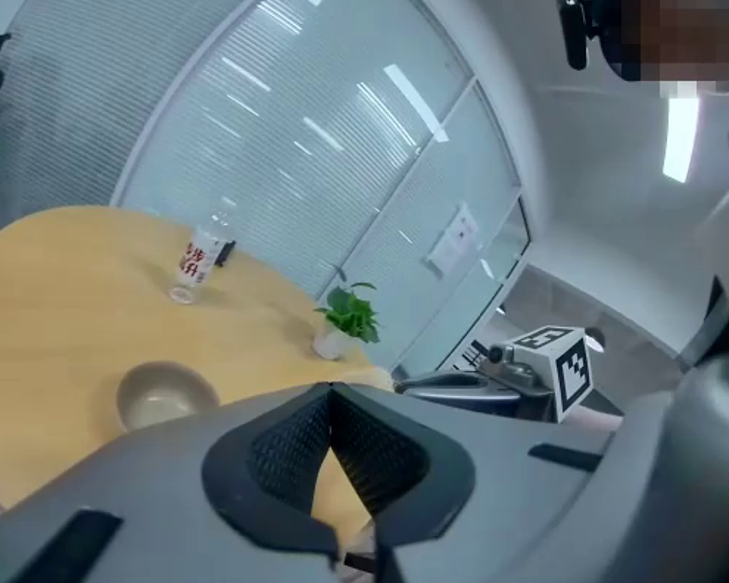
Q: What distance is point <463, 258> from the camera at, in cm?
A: approx. 165.7 cm
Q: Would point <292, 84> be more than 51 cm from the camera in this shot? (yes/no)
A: yes
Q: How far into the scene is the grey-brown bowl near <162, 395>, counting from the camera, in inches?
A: approx. 7.7 in
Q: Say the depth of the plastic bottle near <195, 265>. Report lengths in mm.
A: approx. 335 mm
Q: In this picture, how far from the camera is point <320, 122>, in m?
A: approx. 0.791 m
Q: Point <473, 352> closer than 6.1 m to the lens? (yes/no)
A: yes
